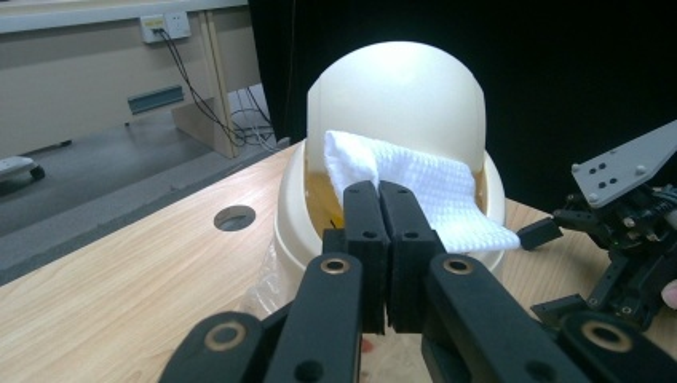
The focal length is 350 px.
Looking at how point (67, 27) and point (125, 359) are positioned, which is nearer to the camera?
point (125, 359)

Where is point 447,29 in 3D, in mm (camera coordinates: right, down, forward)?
(287, -429, 910)

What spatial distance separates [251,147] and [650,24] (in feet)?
5.247

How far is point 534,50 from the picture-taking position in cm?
79.1

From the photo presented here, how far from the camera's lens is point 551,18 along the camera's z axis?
743 millimetres

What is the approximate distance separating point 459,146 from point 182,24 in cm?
147.3

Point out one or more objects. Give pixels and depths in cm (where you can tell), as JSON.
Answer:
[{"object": "raised dome lid", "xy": [399, 88], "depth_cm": 16.3}, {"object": "cloth", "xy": [431, 184]}]

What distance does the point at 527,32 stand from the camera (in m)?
0.784

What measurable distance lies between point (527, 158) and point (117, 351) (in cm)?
94.9

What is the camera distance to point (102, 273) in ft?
1.153

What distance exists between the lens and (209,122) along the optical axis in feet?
5.692

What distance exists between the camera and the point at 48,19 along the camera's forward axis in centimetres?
105.9

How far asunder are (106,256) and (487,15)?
0.908 meters

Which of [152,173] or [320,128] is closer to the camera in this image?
[320,128]

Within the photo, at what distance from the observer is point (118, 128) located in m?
2.091

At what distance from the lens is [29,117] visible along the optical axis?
3.739 ft

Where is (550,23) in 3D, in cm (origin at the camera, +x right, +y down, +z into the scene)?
(45.9, -36.7, 74.8)

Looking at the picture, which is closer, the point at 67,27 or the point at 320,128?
the point at 320,128
